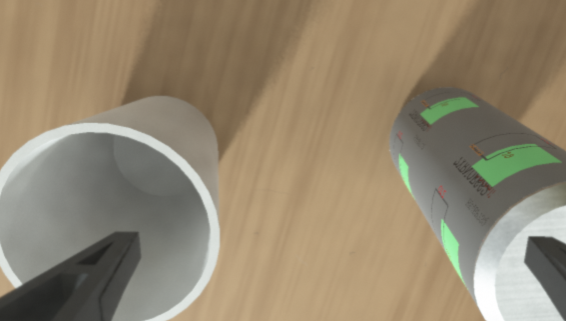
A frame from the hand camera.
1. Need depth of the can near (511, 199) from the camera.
The depth is 5.7 inches.
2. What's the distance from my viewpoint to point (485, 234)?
Roughly 5.8 inches.
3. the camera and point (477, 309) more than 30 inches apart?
Nope.
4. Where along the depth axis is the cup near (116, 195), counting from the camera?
Somewhere near 10.3 inches.
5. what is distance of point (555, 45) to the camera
About 10.1 inches from the camera.
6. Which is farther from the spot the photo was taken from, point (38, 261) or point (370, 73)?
It's point (370, 73).
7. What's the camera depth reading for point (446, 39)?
It's 10.1 inches away.
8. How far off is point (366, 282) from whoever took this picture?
About 11.8 inches.
